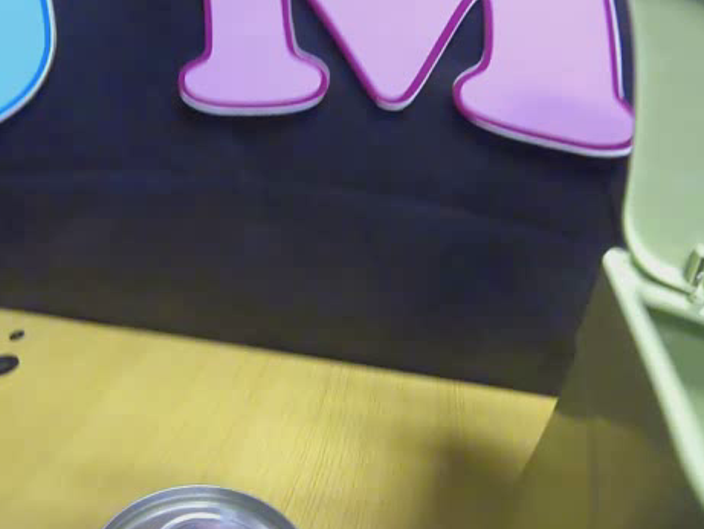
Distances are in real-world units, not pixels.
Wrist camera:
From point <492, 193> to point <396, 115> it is 10.4cm.
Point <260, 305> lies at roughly 51.6cm from the camera.
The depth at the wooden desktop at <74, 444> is 38.9cm.
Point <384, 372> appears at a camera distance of 56.3cm.
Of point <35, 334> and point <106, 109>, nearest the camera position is point <106, 109>.
